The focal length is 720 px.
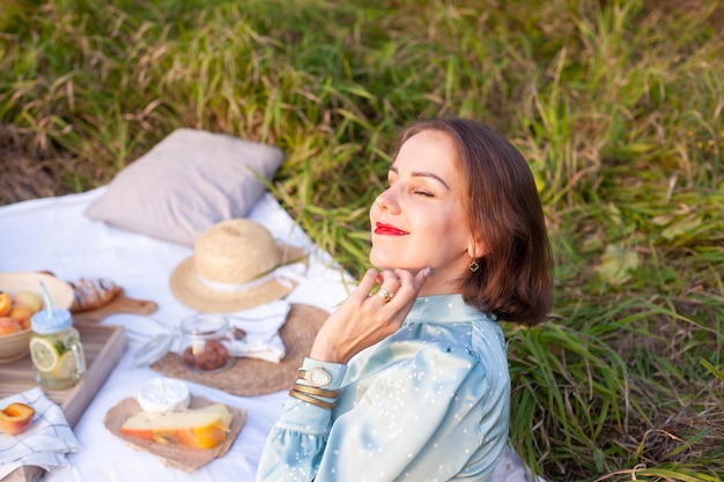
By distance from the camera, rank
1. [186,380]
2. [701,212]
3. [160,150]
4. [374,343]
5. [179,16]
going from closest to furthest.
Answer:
[374,343], [186,380], [701,212], [160,150], [179,16]

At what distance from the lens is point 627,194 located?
4004 mm

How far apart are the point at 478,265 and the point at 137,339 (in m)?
1.78

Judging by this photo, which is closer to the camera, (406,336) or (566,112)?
(406,336)

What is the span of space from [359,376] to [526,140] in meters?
2.83

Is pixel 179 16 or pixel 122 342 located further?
pixel 179 16

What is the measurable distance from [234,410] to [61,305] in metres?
0.94

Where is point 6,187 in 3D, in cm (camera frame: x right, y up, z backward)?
(-225, 34, -456)

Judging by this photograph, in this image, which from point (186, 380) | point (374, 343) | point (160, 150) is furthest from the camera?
point (160, 150)

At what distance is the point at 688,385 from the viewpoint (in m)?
2.83

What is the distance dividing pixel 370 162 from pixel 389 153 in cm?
17

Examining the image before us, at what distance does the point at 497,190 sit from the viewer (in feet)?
5.99

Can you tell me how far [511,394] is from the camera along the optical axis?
2.70m

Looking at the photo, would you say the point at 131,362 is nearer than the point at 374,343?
No

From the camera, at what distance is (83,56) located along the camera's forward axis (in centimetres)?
514

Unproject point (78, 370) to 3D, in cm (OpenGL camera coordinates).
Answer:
(-103, -47, -260)

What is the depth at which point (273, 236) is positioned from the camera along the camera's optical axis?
156 inches

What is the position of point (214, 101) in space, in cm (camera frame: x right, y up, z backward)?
(-94, 89, -459)

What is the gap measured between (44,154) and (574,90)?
354 cm

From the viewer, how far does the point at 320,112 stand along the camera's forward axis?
15.1 ft

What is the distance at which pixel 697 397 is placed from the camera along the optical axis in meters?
2.72

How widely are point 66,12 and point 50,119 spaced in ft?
3.02

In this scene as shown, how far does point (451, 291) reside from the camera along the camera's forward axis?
192cm
